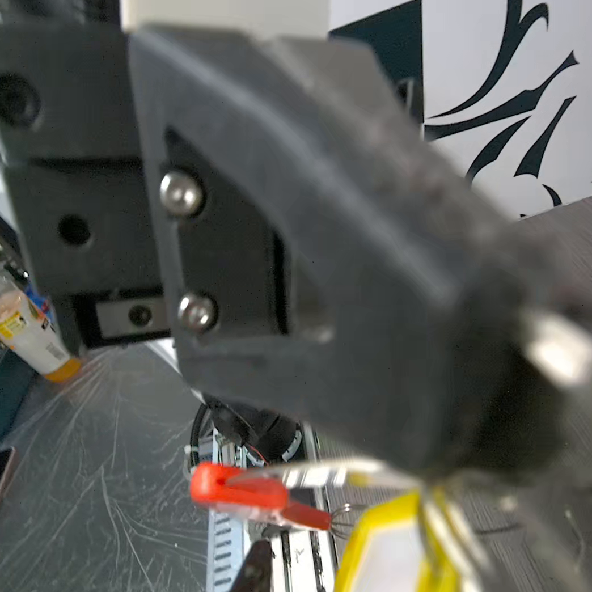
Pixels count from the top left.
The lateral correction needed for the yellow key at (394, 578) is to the right.
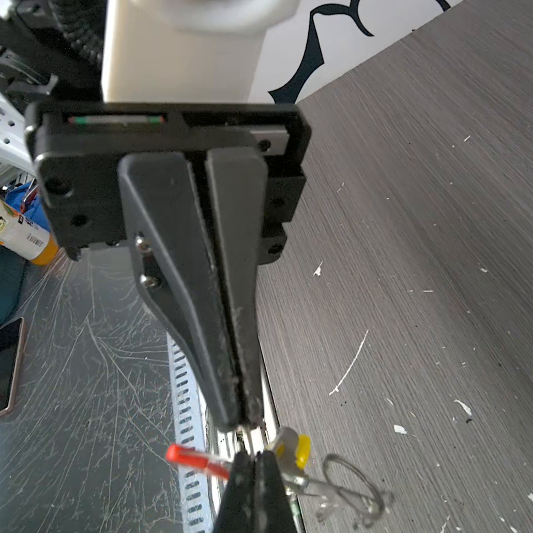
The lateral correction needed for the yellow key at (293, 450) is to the right.
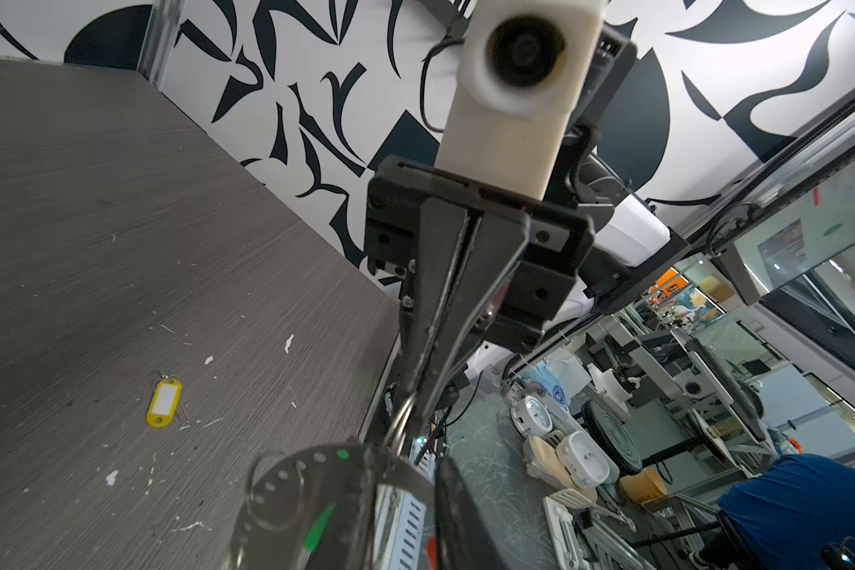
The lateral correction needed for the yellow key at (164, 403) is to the left.
